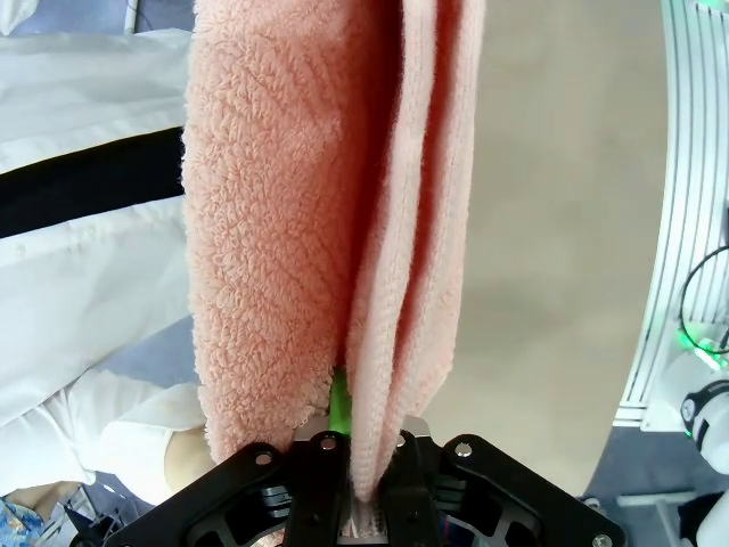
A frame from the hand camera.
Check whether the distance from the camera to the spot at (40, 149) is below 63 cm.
yes
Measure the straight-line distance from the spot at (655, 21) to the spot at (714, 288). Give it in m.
Around 0.487 m.
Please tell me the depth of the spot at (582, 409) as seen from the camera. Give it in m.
Somewhere near 0.557 m.
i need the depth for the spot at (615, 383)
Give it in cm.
It's about 53.1 cm away.
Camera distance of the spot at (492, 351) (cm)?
That's 57.0 cm.
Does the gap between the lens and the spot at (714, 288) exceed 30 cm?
yes
